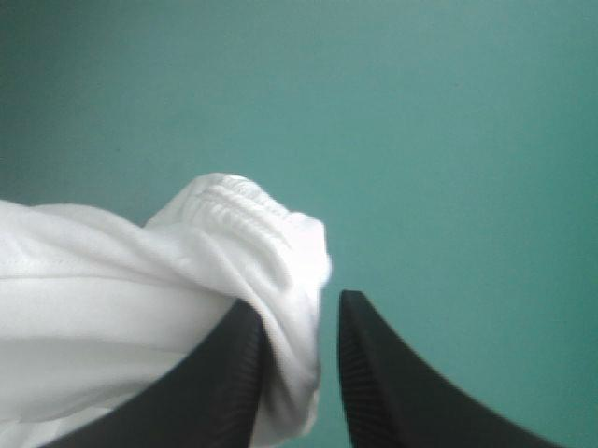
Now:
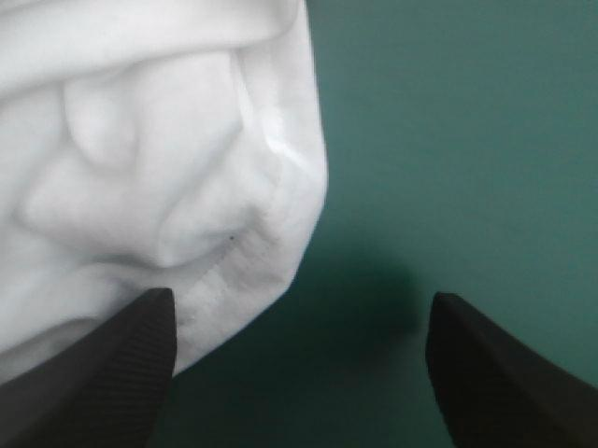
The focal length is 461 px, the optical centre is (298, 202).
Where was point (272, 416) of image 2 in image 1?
out of view
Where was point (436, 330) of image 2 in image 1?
on the gripper
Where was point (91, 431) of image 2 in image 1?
on the gripper
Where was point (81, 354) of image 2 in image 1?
on the gripper
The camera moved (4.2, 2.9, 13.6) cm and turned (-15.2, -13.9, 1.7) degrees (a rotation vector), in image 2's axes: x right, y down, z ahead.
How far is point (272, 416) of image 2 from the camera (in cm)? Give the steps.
Same point in image 1: out of view, so can't triangulate
Depth by eye ≈ 13.2 cm
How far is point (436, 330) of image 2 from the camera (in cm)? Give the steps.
Same point in image 1: it moves with the camera, so can't triangulate
Depth by eye ≈ 11.5 cm
